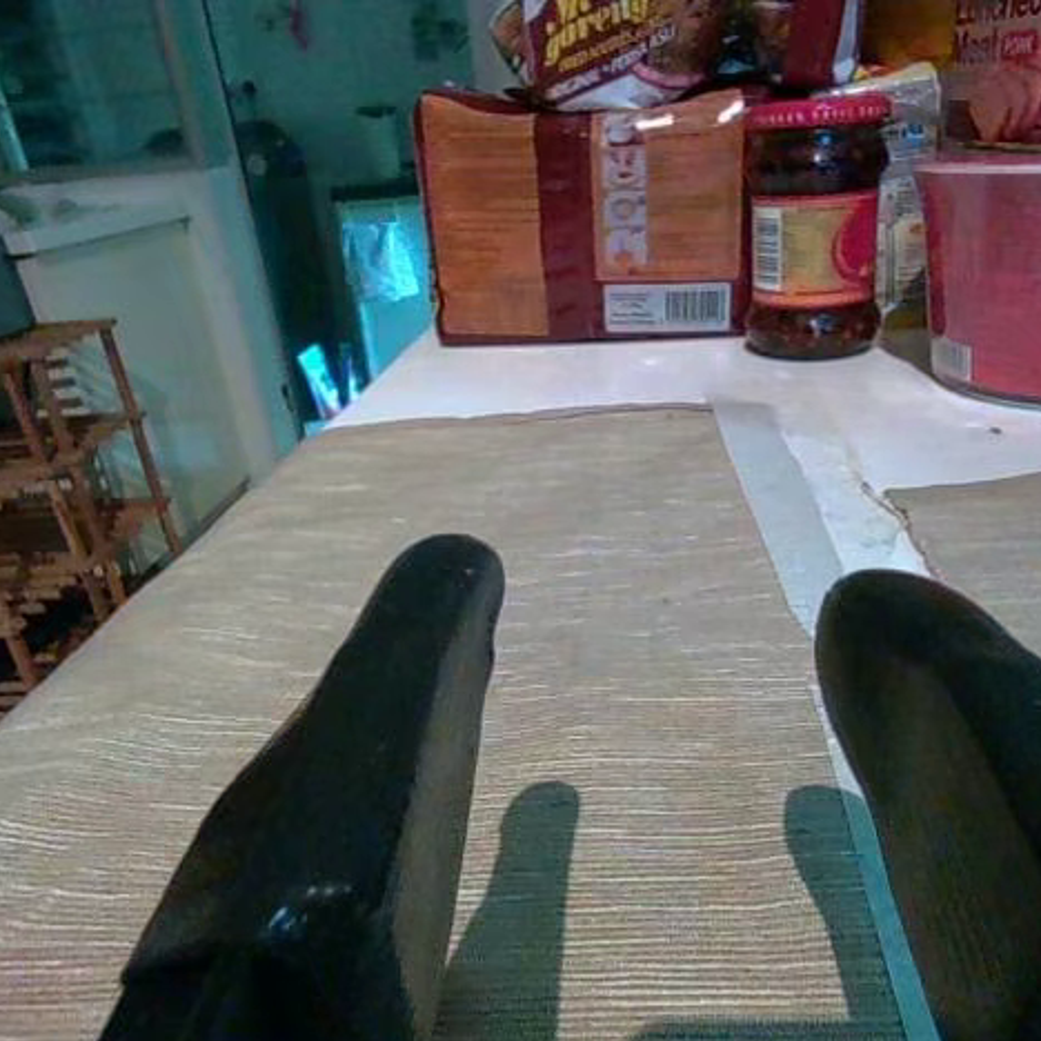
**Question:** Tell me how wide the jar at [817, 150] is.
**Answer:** Around 5.3 cm.

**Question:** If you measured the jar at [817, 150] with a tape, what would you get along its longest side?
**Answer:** Around 10.6 cm.

